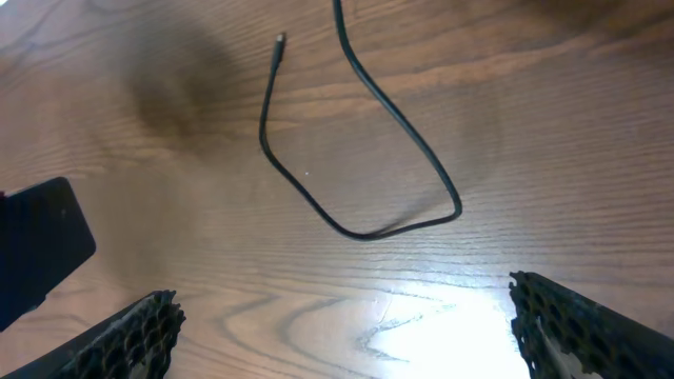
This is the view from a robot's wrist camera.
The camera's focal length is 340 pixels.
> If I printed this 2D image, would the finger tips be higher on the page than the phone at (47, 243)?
No
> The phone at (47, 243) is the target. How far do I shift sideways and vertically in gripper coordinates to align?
Left: 0.219 m, down: 0.075 m
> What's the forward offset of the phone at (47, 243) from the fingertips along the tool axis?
0.144 m
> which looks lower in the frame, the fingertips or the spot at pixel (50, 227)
The fingertips
